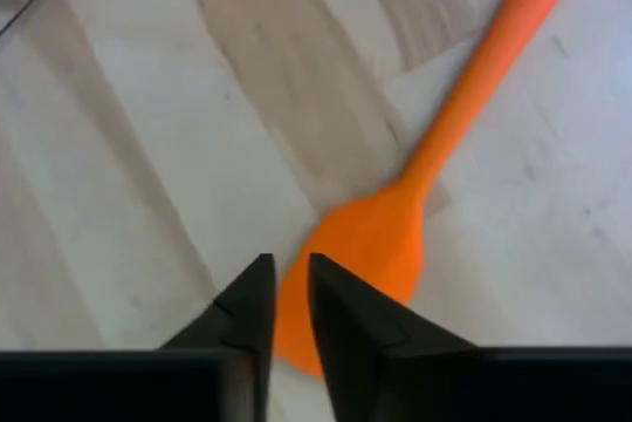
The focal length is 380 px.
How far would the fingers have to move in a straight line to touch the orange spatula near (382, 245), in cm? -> 3.5 centimeters
